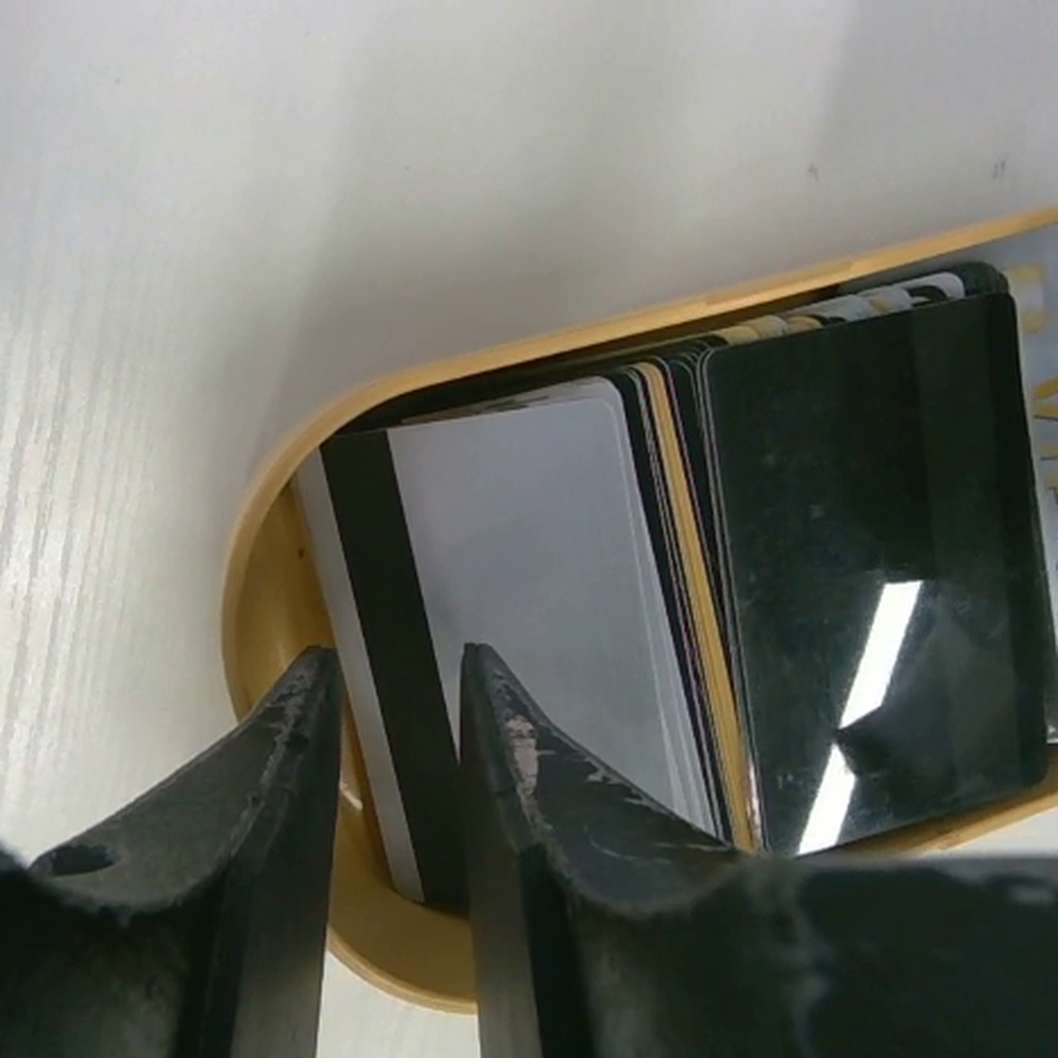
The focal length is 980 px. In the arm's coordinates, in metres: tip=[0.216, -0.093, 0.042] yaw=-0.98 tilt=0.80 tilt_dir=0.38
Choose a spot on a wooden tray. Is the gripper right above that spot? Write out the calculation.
Wooden tray: at (397, 939)
Spot straight below the gripper: (391, 663)
Error right in the image ≈ 0.001 m
Error up in the image ≈ -0.044 m
Image right, in the arm's axes = (cos(yaw), sin(yaw)) = (cos(-0.98), sin(-0.98)) = (0.557, -0.830)
Image up, in the arm's axes = (-sin(yaw), cos(yaw)) = (0.830, 0.557)
Move = error right × image right + error up × image up = 0.001 × (0.557, -0.830) + (-0.044) × (0.830, 0.557) = (-0.036, -0.025) m
Target = tip + move = (0.216, -0.093) + (-0.036, -0.025) = (0.180, -0.118) m
Length of the move = √((-0.036)² + (-0.025)²) = 0.044 m
Lined up (within 0.02 m)? 0.044 ≥ 0.02, so no
